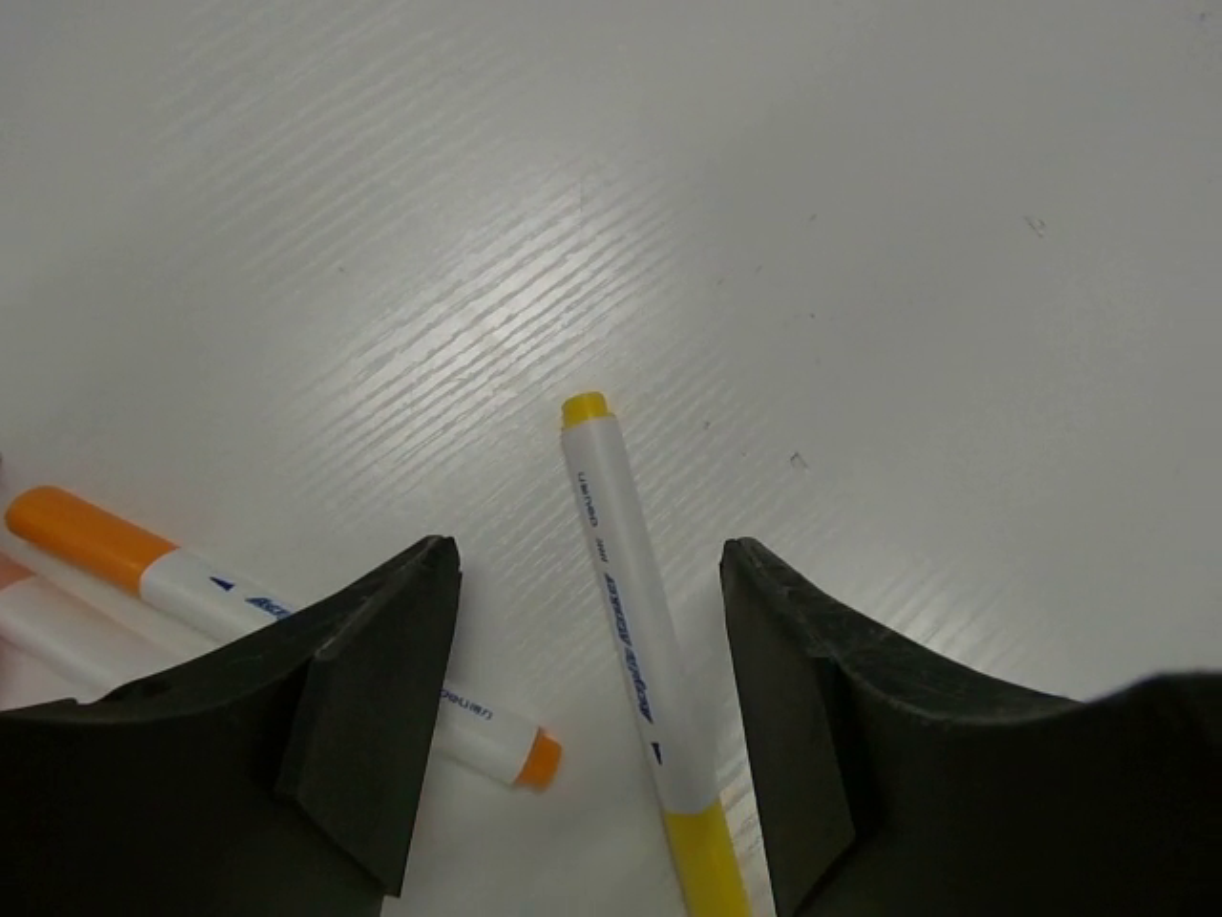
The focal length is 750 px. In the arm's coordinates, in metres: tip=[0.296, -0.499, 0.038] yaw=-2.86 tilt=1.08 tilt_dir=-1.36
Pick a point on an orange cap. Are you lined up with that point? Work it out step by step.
Orange cap: at (115, 541)
Where the gripper would land if lowered straight down: (580, 557)
Gap right in the image ≈ -0.096 m
Gap up in the image ≈ 0.003 m
Image right, in the arm's axes = (cos(yaw), sin(yaw)) = (cos(-2.86), sin(-2.86)) = (-0.961, -0.278)
Image up, in the arm's axes = (-sin(yaw), cos(yaw)) = (0.278, -0.961)
Move = gap right × image right + gap up × image up = -0.096 × (-0.961, -0.278) + 0.003 × (0.278, -0.961) = (0.093, 0.024) m
New position = tip + move = (0.296, -0.499) + (0.093, 0.024) = (0.389, -0.475) m
Length of the move = √(0.093² + 0.024²) = 0.096 m
Lined up (within 0.02 m)? 0.096 ≥ 0.02, so no
